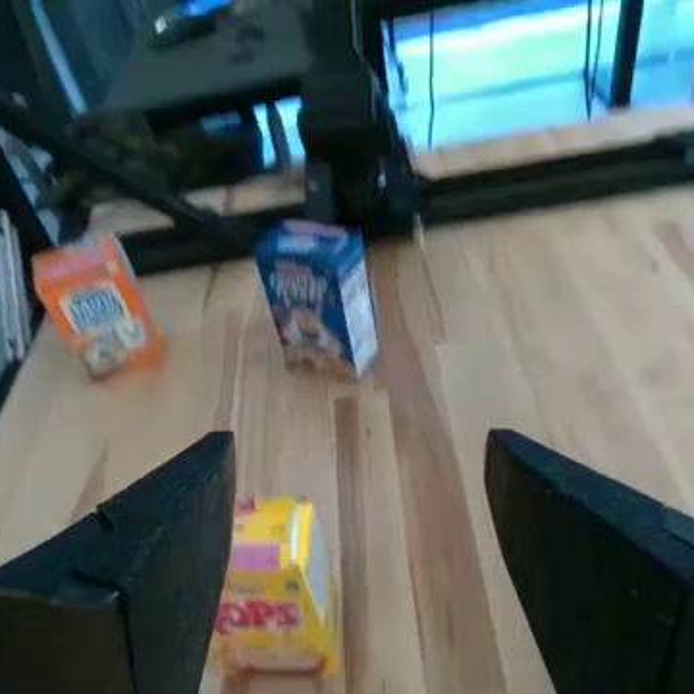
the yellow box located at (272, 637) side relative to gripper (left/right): Left.
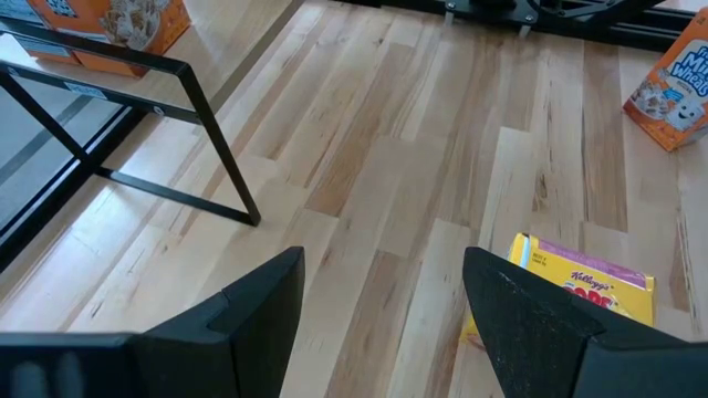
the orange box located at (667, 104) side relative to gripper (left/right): Right.
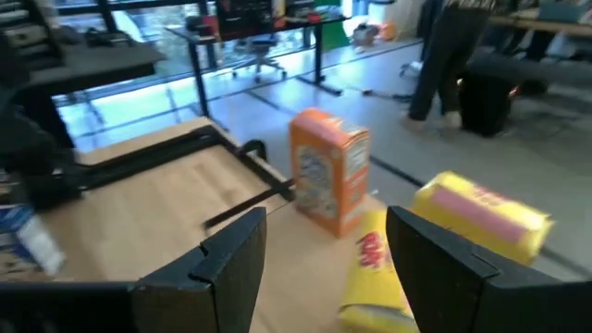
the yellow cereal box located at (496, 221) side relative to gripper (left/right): Right.
